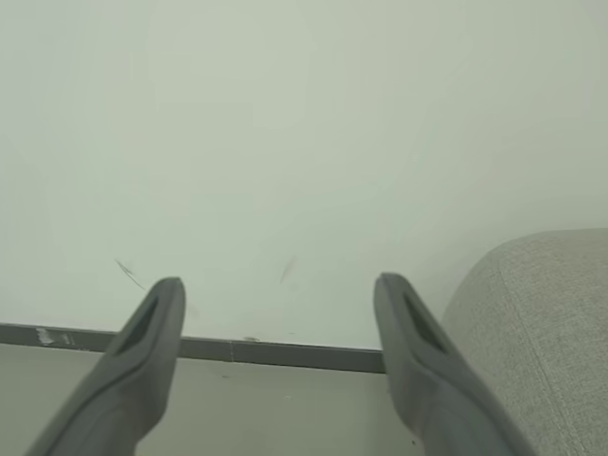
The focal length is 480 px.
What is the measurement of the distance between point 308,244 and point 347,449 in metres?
0.298

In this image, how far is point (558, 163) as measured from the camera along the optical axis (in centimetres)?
58.8

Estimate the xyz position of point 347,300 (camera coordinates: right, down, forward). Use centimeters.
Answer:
(6.3, 10.6, 71.0)

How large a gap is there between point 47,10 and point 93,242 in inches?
11.82

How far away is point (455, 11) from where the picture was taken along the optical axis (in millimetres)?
528

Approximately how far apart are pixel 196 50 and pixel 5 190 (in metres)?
0.354

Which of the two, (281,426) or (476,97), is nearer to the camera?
(476,97)

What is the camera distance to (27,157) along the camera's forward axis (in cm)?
64.2

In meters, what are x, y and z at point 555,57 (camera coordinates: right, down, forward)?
(0.247, -0.166, 0.538)

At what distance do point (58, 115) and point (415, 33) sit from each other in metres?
0.430

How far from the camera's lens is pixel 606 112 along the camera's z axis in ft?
1.829

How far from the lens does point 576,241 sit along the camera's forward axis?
0.451 m

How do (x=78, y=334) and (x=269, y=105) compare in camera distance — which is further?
(x=78, y=334)

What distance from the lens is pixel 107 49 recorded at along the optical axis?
0.569 meters

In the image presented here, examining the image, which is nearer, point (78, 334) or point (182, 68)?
point (182, 68)

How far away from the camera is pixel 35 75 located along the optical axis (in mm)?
589

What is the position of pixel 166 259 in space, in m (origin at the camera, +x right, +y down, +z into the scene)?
(-0.205, 0.046, 0.702)

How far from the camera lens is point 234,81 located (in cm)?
57.6

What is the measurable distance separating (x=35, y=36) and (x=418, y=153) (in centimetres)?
46.3

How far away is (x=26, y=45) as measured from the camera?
57.3 centimetres

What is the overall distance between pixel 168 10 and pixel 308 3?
149 mm
